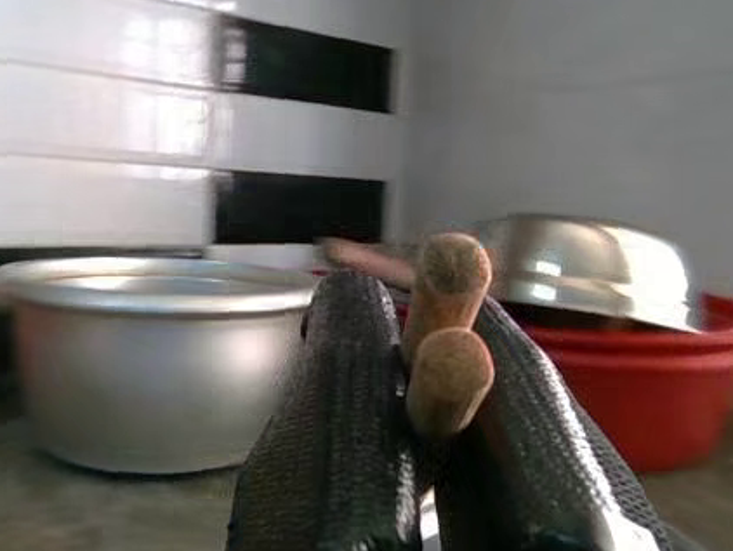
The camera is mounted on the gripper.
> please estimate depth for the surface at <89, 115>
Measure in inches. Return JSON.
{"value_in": 30}
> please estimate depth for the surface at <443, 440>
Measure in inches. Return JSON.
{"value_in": 3}
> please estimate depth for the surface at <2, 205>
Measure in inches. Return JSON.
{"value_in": 28}
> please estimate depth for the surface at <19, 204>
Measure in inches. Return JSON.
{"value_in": 29}
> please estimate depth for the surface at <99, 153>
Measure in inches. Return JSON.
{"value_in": 31}
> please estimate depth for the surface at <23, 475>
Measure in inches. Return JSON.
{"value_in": 17}
